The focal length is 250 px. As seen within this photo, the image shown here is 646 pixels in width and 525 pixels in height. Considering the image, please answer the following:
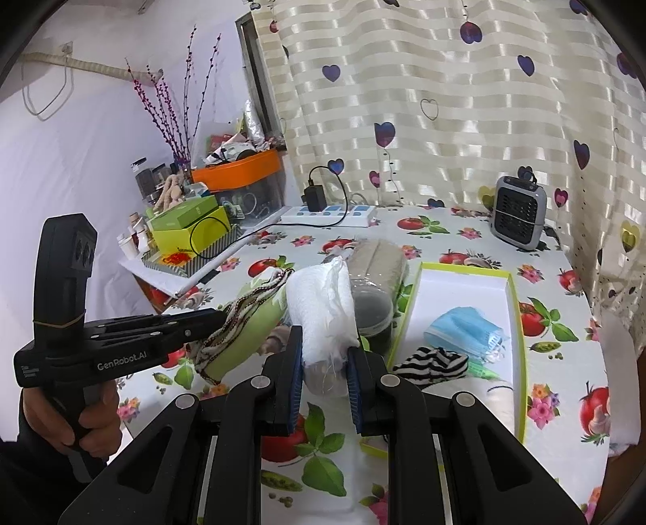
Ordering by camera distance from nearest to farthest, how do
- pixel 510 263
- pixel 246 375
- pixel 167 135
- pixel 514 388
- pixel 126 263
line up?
pixel 514 388, pixel 246 375, pixel 510 263, pixel 167 135, pixel 126 263

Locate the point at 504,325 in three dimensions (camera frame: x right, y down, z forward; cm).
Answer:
(24.5, 7.4, 26.2)

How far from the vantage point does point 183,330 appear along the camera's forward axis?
0.502 feet

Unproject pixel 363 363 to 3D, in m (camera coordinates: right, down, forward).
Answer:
(0.017, 0.037, 0.093)

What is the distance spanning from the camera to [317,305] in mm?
121

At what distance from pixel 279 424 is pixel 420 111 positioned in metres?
0.600

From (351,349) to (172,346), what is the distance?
113mm

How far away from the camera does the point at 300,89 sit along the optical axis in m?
0.541

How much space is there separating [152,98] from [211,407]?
1.211 m

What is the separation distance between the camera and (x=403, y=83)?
41.5 centimetres

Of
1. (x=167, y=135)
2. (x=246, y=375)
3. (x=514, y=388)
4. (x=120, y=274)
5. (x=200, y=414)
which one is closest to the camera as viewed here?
(x=200, y=414)

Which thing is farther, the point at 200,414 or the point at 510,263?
the point at 510,263

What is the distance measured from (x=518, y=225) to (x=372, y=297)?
35.6 centimetres

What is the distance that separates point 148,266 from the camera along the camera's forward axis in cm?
69.7

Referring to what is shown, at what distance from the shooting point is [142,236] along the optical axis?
76.5 centimetres

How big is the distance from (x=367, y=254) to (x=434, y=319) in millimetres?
133

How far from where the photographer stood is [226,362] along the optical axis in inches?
6.86

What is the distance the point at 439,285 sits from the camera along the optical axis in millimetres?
357

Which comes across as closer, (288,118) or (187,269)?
(187,269)

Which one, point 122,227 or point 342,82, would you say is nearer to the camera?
point 342,82

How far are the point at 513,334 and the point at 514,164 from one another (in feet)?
1.398

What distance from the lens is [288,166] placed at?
769 millimetres

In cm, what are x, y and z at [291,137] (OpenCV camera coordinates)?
(-9.1, -40.4, 67.2)
